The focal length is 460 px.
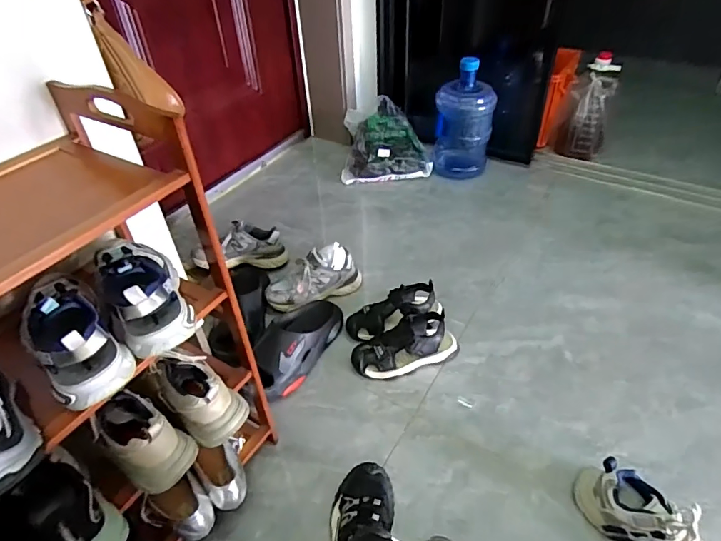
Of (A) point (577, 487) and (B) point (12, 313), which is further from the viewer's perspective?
(A) point (577, 487)

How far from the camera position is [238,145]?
5.347 ft

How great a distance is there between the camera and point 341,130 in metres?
1.815

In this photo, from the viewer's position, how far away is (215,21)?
1.358 m

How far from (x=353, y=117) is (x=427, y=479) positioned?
129.1 centimetres

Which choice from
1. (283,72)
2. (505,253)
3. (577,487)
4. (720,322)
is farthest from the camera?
(283,72)

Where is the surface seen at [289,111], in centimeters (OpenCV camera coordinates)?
(-26.2, -58.6, 171.1)

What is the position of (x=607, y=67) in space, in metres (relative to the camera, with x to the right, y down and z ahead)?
(0.768, -0.633, 1.445)

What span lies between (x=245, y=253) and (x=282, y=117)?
2.316 ft

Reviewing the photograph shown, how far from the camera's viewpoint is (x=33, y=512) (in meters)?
0.532

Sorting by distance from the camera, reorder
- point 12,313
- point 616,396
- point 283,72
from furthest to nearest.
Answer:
point 283,72 > point 616,396 > point 12,313

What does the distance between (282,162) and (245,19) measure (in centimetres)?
47.6

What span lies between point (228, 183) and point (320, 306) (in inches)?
29.44

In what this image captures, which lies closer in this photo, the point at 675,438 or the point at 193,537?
the point at 193,537

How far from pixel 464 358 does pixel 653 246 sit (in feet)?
2.369

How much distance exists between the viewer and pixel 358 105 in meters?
1.705

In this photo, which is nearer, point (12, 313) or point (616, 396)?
point (12, 313)

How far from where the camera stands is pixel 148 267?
1.922 feet

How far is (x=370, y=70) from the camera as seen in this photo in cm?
163.7

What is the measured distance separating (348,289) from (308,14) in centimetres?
99.9

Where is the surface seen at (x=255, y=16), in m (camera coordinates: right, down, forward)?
(-0.329, -0.801, 1.459)

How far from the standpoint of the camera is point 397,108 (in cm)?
169.3

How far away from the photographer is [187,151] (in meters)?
0.505
